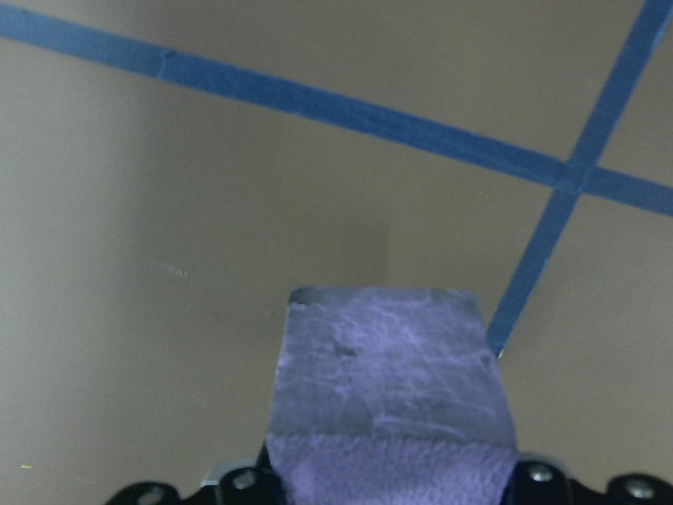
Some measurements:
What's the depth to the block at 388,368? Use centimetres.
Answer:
It's roughly 12.7 cm from the lens.
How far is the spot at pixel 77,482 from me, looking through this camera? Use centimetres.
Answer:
The depth is 23.7 cm.
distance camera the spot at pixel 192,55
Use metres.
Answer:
About 0.154 m from the camera.
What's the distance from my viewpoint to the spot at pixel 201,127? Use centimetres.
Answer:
Close to 16.4 cm.
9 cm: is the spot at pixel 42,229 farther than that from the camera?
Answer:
Yep
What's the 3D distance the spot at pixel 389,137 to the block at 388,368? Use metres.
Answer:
About 0.079 m, straight-line.
